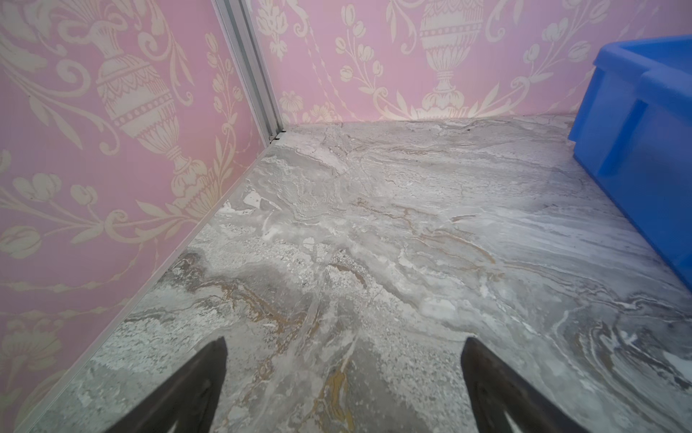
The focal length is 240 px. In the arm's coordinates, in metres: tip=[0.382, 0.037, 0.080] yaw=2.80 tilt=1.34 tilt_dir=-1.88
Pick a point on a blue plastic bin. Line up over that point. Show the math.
Blue plastic bin: at (630, 132)
Spot straight below the gripper: (356, 407)
Gap right in the image ≈ 0.233 m
Gap up in the image ≈ 0.144 m
Image right, in the arm's axes = (cos(yaw), sin(yaw)) = (cos(2.80), sin(2.80)) = (-0.942, 0.335)
Image up, in the arm's axes = (-sin(yaw), cos(yaw)) = (-0.335, -0.942)
Move = gap right × image right + gap up × image up = 0.233 × (-0.942, 0.335) + 0.144 × (-0.335, -0.942) = (-0.268, -0.058) m
Target = tip + move = (0.382, 0.037) + (-0.268, -0.058) = (0.114, -0.021) m
Distance to move = √((-0.268)² + (-0.058)²) = 0.274 m
Lined up before moving (within 0.02 m)? 0.274 ≥ 0.02, so no
